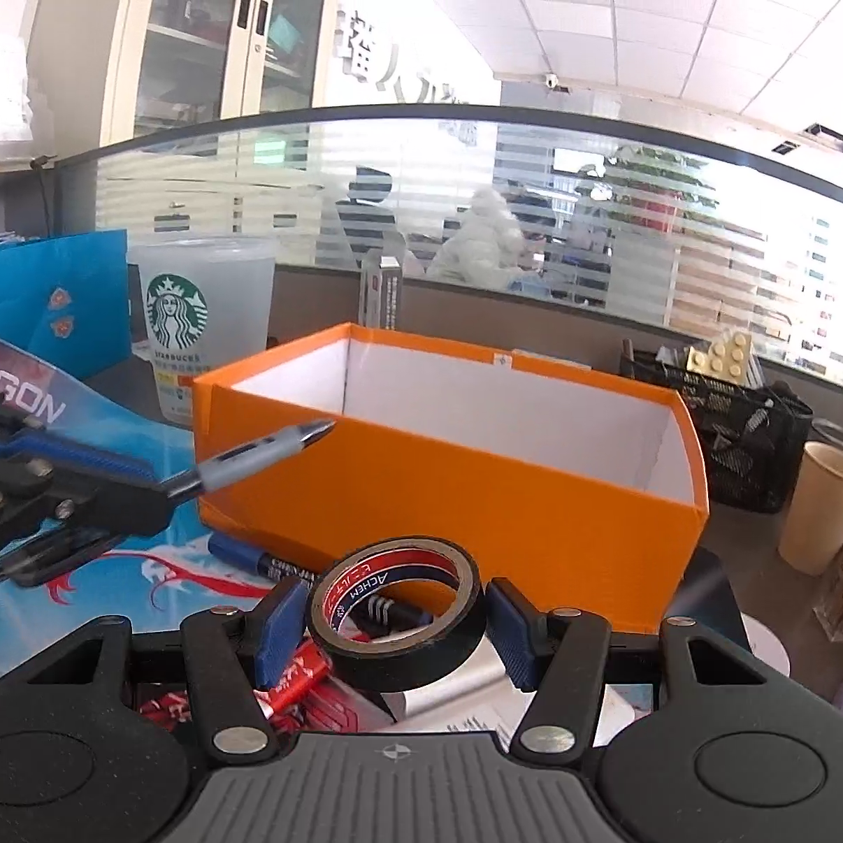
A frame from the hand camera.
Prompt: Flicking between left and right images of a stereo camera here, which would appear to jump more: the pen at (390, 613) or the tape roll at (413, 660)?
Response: the tape roll

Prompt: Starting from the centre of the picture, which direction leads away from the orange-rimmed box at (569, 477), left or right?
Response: left

